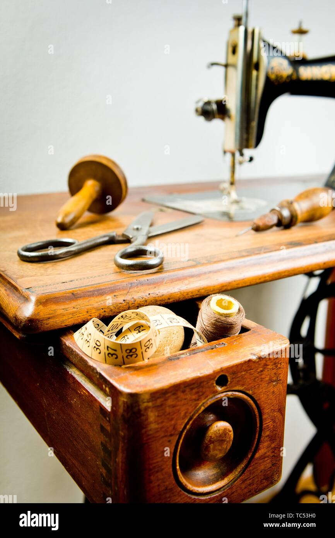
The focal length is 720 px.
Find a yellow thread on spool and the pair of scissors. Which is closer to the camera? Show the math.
Yellow thread on spool: at (220, 317), depth: about 58.8 cm
Pair of scissors: at (111, 238), depth: about 75.9 cm
Depths: 58.8 < 75.9
Closer: yellow thread on spool
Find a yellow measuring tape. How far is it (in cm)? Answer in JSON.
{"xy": [128, 336], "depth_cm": 57.8}
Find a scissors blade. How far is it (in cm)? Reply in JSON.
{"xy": [175, 225], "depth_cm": 81.4}
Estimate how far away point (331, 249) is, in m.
0.773
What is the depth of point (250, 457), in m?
0.577
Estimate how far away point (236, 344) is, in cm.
56.5
